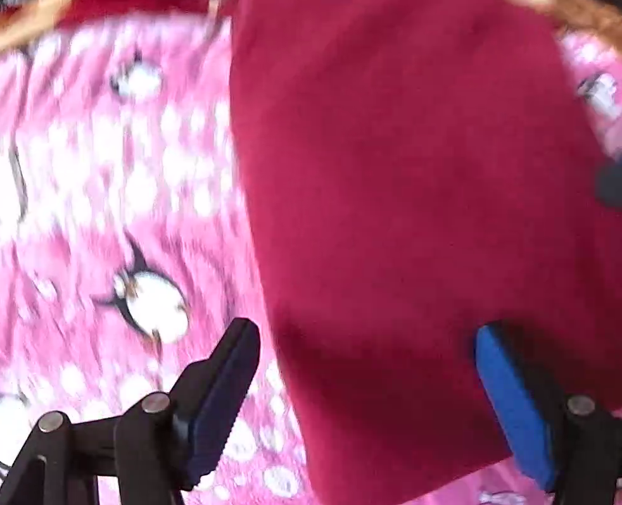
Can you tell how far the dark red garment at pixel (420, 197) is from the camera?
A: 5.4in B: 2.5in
A: 5.4in
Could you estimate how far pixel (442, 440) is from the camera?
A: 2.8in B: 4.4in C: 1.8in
B: 4.4in
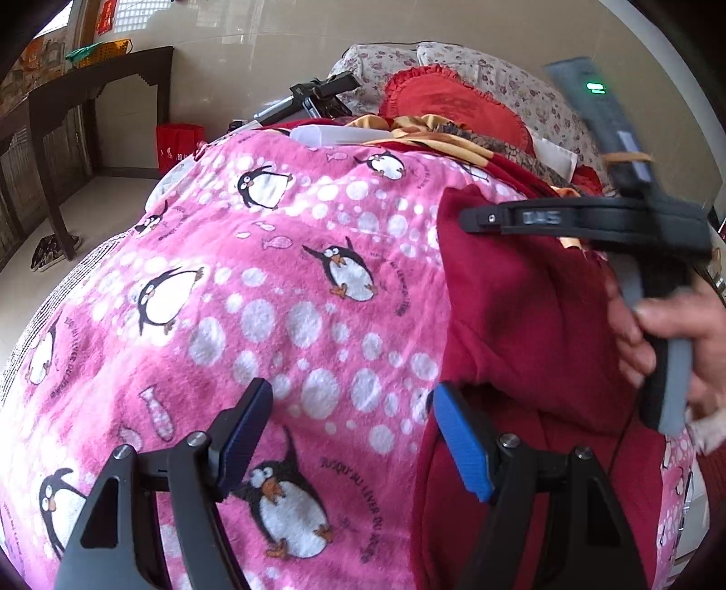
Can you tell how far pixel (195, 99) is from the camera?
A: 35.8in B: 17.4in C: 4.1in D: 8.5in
A: 35.8in
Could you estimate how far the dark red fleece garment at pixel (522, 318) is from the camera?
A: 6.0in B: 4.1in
A: 6.0in
